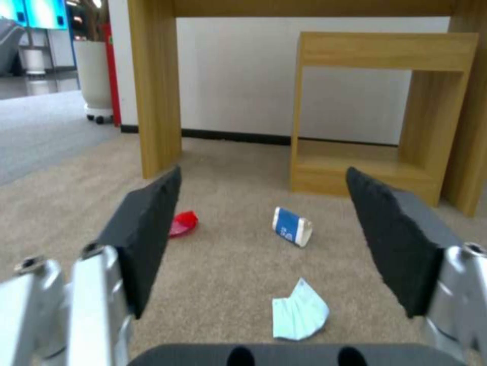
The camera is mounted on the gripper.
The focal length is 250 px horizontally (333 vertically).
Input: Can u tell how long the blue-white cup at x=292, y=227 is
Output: 12.6 centimetres
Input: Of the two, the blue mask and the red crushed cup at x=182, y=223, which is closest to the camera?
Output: the blue mask
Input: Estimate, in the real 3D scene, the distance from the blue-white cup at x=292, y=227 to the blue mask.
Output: 25.6 centimetres
